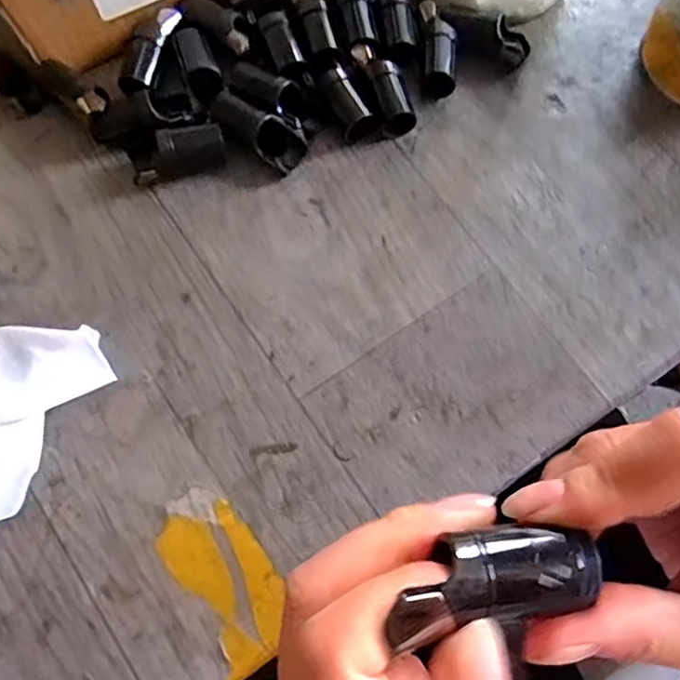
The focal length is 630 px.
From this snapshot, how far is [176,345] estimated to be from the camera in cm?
33.4

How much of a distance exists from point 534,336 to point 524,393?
0.032 meters

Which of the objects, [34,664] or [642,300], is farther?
[642,300]

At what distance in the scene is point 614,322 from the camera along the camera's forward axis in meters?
0.318

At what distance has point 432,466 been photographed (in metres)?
0.301

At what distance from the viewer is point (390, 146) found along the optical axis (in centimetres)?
36.4

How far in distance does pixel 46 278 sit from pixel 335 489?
188 millimetres

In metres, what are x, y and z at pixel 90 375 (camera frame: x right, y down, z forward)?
(-0.120, 0.019, 0.326)

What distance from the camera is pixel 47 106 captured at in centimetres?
38.6

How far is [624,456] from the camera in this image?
5.47 inches

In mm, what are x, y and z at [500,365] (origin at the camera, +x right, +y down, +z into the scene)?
(83, 13, 316)

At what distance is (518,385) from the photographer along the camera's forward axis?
0.312 m

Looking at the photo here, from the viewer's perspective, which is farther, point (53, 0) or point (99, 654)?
point (53, 0)

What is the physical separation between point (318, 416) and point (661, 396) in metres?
0.897

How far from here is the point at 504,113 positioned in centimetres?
36.8

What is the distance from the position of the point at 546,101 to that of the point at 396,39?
9.3 centimetres

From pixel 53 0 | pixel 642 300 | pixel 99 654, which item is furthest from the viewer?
pixel 53 0

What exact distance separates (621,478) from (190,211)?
0.283 meters

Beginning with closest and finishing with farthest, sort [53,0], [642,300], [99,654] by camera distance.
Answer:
[99,654] < [642,300] < [53,0]

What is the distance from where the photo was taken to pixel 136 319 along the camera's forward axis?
1.119 feet

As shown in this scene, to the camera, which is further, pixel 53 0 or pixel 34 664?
pixel 53 0

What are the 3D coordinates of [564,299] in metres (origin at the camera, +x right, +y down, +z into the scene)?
(0.120, -0.021, 0.325)

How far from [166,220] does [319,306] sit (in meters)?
0.096
